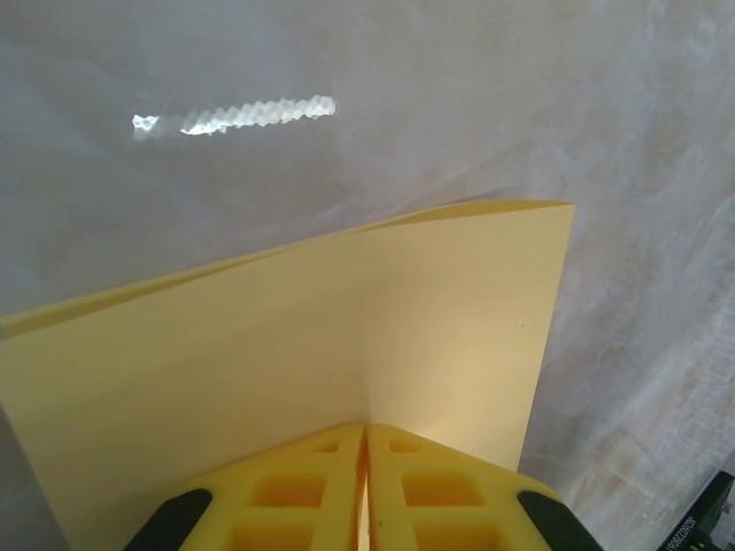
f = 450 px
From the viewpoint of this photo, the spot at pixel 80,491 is 6.1 cm away.
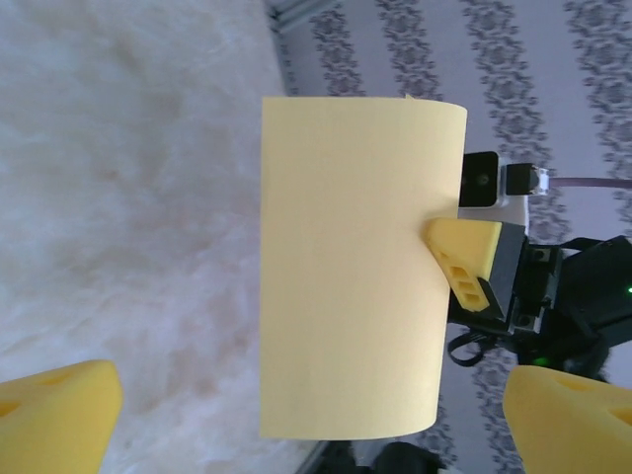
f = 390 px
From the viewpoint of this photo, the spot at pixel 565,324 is 27.7 cm away.
